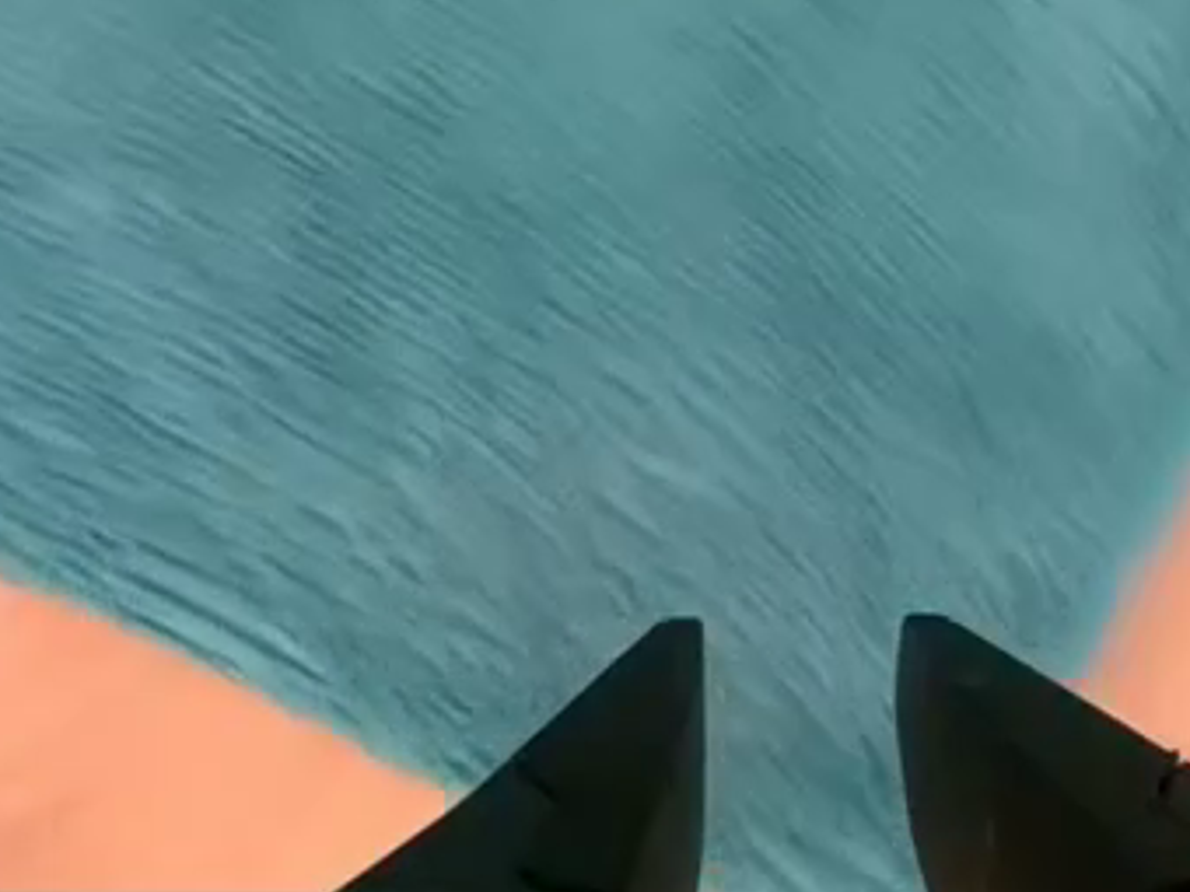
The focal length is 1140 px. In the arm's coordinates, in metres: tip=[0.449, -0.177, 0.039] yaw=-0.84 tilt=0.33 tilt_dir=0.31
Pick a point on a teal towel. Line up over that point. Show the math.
Teal towel: at (453, 253)
Going straight down, the gripper lands at: (716, 613)
Error right in the picture ≈ -0.033 m
Error up in the picture ≈ 0.046 m
Picture right, in the arm's axes = (cos(yaw), sin(yaw)) = (cos(-0.84), sin(-0.84)) = (0.667, -0.745)
Picture up, in the arm's axes = (-sin(yaw), cos(yaw)) = (0.745, 0.667)
Move = error right · picture right + error up · picture up = -0.033 · (0.667, -0.745) + 0.046 · (0.745, 0.667) = (0.012, 0.055) m
New position = tip + move = (0.449, -0.177) + (0.012, 0.055) = (0.461, -0.122) m
Length of the move = √(0.012² + 0.055²) = 0.056 m
Lined up to begin with (within 0.02 m)? 0.056 ≥ 0.02, so no
